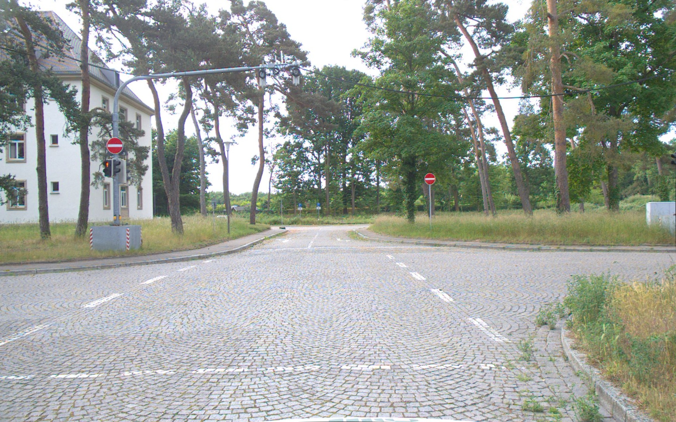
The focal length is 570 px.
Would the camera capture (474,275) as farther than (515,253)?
No

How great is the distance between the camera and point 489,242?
84.3ft

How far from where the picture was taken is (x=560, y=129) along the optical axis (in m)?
25.7

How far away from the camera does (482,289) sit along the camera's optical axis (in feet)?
35.6

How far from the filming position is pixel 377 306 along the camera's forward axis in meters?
9.15

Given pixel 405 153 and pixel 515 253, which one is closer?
pixel 515 253

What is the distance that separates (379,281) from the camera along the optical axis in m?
12.3

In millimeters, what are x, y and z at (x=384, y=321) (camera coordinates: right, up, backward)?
(559, -1487, -7736)

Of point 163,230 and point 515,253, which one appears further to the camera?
point 163,230

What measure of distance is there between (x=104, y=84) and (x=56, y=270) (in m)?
33.7

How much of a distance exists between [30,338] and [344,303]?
4.54 m

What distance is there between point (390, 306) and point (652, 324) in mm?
4264

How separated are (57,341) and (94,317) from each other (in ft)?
5.36

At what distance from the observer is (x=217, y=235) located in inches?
1237

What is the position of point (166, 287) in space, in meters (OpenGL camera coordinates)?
(-3.75, -1.60, -12.02)

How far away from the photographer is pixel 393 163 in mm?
32785

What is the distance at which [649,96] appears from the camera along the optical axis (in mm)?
33470

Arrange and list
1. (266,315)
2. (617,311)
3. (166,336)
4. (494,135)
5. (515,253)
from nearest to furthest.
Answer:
(617,311)
(166,336)
(266,315)
(515,253)
(494,135)

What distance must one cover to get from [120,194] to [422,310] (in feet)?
157

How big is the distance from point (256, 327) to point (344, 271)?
6803 millimetres

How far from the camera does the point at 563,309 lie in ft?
24.1

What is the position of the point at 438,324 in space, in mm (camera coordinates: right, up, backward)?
(1272, -1489, -7614)

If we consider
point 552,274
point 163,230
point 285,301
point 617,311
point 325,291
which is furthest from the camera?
point 163,230
